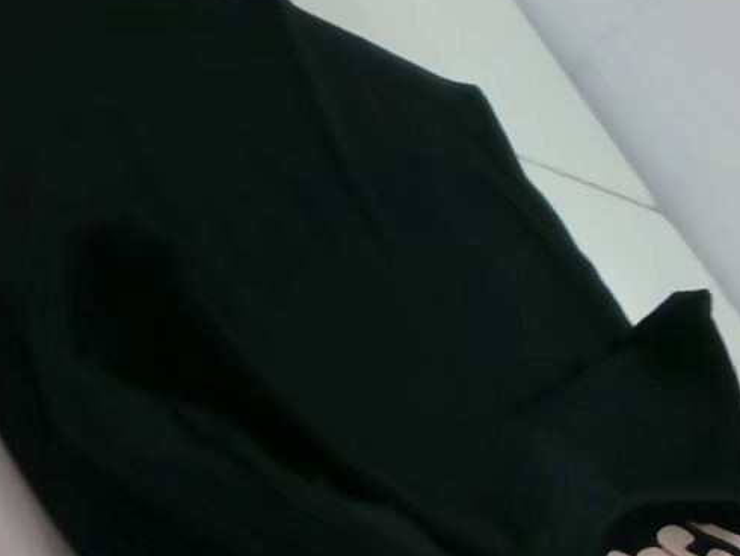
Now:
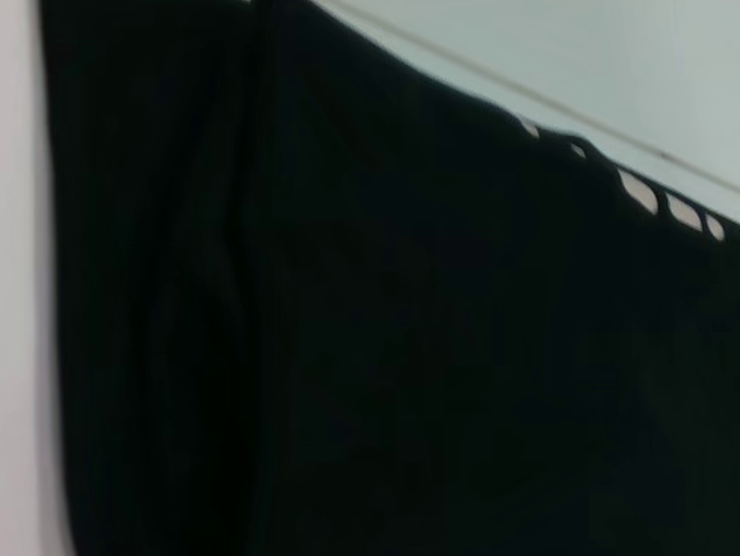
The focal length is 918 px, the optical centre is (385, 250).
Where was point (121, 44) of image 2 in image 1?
out of view
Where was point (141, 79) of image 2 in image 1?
out of view
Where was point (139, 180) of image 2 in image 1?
out of view
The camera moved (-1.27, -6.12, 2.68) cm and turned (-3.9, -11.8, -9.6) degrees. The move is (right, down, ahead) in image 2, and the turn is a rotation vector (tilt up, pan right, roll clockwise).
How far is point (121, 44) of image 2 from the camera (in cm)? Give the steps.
Match in image 1: out of view, so can't triangulate
Depth by eye ≈ 29.1 cm
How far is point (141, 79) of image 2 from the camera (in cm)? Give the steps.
Match in image 1: out of view, so can't triangulate
Depth by eye ≈ 28.9 cm
